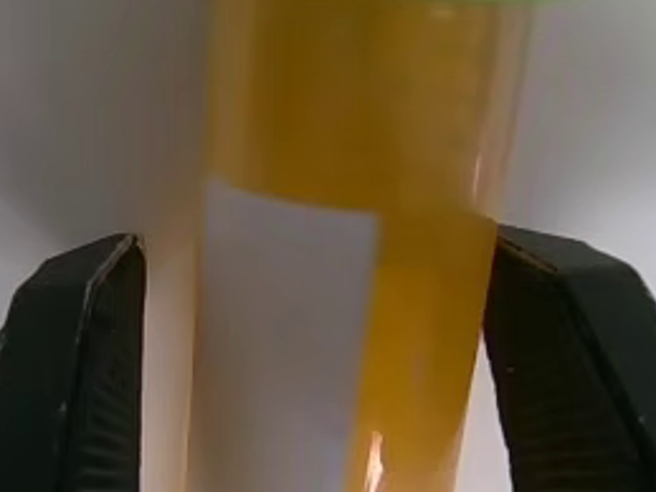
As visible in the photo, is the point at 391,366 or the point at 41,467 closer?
the point at 41,467

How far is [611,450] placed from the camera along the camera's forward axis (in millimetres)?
73

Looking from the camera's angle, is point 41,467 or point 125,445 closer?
point 41,467

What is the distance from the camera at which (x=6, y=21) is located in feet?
0.325

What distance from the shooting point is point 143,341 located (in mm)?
102

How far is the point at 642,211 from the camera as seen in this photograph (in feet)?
0.337

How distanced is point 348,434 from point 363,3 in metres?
0.037

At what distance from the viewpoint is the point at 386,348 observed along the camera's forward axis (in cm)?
8.7

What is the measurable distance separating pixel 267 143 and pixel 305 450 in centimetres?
2.8

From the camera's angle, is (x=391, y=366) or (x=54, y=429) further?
(x=391, y=366)

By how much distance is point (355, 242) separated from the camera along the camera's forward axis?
3.23 inches

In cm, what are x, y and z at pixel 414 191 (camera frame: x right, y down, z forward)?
(0.7, -0.4, 8.1)

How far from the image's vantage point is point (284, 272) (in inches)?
3.32

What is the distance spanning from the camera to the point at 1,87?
10.1 cm

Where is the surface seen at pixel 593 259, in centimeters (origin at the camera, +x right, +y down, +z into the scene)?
(2.3, 0.1, 8.9)

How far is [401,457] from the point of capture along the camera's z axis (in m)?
0.092

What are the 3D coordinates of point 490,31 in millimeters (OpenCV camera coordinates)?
(13, -17, 79)

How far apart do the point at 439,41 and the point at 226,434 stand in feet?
0.136
